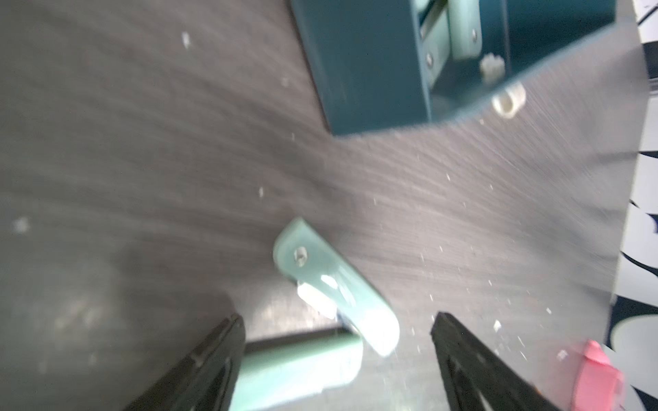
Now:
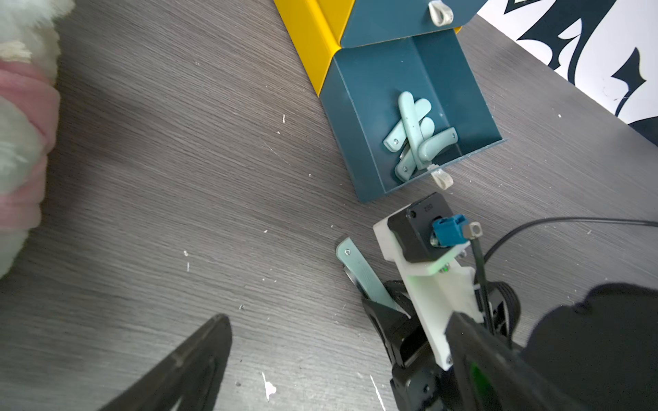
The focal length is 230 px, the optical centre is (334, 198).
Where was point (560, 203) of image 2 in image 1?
[577, 144]
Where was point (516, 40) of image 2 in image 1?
out of view
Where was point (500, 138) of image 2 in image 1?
[611, 18]
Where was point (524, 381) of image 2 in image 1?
on the gripper
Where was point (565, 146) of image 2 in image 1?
[598, 64]
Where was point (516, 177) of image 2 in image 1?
[552, 102]
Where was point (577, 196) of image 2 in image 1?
[590, 135]
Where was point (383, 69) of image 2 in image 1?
out of view
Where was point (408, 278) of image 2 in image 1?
moved
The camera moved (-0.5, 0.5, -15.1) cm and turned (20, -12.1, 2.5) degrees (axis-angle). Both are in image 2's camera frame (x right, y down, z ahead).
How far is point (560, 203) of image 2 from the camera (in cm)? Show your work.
In image 1: (577, 144)
Lens distortion: small
Corrected for the turn = (577, 144) rotated by (-20, 12.1, -2.5) degrees = (696, 207)
Parallax in x = 696 - 560 = 136 px
Pixels from centre = 696 - 334 = 362 px
Depth = (focal length · move right - pixels from centre · move ahead) / parallax = (230 · (-0.5) - 362 · (-15.1)) / 136 = (-115 - (-5466.2)) / 136 = 5351.2 / 136 = 39.3 cm
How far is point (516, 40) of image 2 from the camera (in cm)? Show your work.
In image 1: out of view, so can't triangulate
Depth by eye ≈ 48.9 cm
